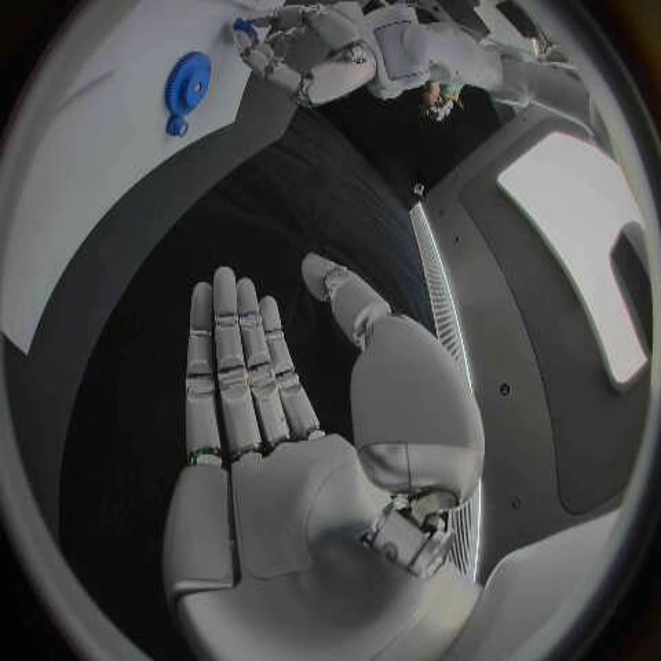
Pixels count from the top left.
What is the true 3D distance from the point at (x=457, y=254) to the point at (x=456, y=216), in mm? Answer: 542 millimetres
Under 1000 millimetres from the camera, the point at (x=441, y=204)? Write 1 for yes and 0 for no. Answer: 0
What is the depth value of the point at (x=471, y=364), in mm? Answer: 1357 millimetres
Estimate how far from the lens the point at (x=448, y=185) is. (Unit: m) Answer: 2.227 metres
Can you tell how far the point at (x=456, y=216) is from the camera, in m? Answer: 1.976 metres
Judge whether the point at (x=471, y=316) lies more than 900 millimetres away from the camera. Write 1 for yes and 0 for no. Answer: 1
